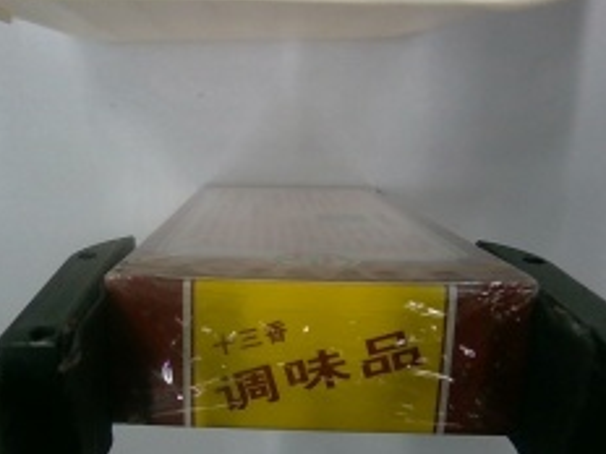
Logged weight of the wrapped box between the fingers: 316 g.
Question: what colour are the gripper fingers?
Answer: The gripper fingers are black.

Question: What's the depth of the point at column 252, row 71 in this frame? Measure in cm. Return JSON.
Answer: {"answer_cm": 19.4}

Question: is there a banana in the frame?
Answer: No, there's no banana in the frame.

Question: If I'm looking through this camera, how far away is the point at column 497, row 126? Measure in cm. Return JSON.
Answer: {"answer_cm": 20.1}

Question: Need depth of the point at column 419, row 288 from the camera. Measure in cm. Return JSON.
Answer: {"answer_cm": 7.2}

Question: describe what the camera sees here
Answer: A shiny, plastic-wrapped box with a yellow panel of Chinese text sits between two dark gripper fingers against a pale grey-white background.

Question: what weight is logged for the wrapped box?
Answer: 316 g

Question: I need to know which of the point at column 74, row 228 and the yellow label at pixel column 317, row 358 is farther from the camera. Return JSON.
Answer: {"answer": "point at column 74, row 228"}

